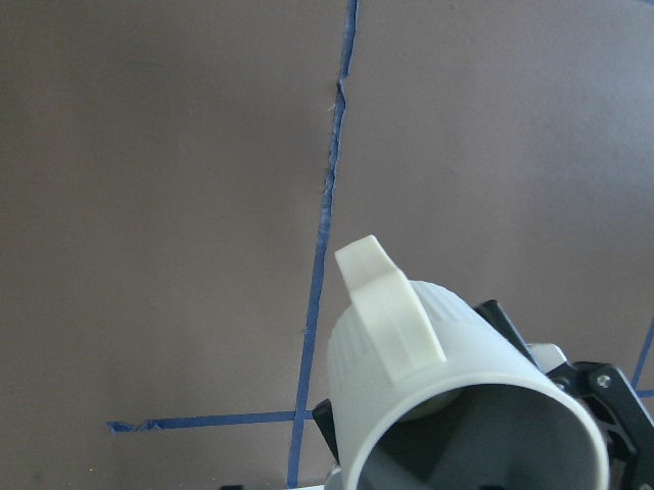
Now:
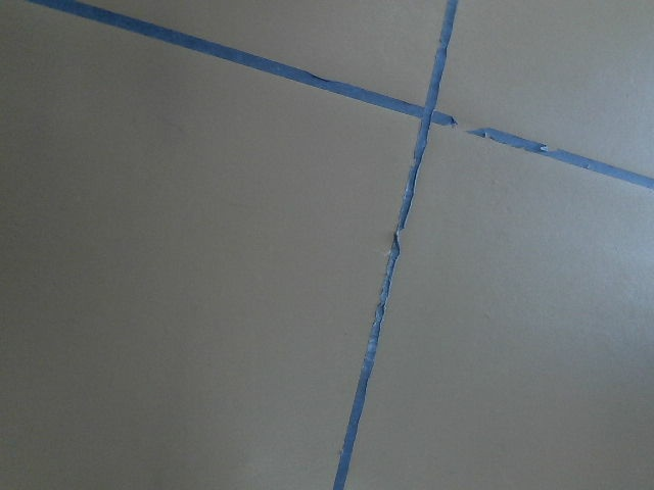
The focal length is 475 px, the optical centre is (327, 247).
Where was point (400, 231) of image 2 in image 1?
[343, 79]
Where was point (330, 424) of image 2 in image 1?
[289, 303]
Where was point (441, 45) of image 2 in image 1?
out of view
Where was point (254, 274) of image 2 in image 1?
[176, 146]
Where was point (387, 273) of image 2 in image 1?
[334, 131]
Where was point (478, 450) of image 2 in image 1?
hidden
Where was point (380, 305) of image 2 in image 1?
[330, 170]
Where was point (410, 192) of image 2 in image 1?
[351, 28]
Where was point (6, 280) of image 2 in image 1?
out of view
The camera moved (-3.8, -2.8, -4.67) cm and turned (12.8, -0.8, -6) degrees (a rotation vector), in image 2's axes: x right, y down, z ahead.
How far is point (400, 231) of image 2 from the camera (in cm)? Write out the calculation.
Same point in image 1: (343, 79)
Lens distortion: small
Corrected for the turn = (343, 79) rotated by (-12.8, 0.8, 6) degrees = (360, 194)
Disparity in x = 360 - 400 = -40 px
Pixels from centre = 360 - 327 = 33 px
Depth = (focal length * move right - pixels from centre * move ahead) / disparity = (475 * (-3.8) - 33 * (-4.67)) / (-40) = (-1805 - (-154.11)) / (-40) = -1650.89 / (-40) = 41.3 cm
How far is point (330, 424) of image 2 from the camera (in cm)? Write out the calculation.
Same point in image 1: (289, 303)
Lens distortion: small
Corrected for the turn = (289, 303) rotated by (-12.8, 0.8, 6) degrees = (282, 411)
Disparity in x = 282 - 330 = -48 px
Pixels from centre = 282 - 327 = -45 px
Depth = (focal length * move right - pixels from centre * move ahead) / disparity = (475 * (-3.8) - (-45) * (-4.67)) / (-48) = (-1805 - 210.15) / (-48) = -2015.15 / (-48) = 42.0 cm
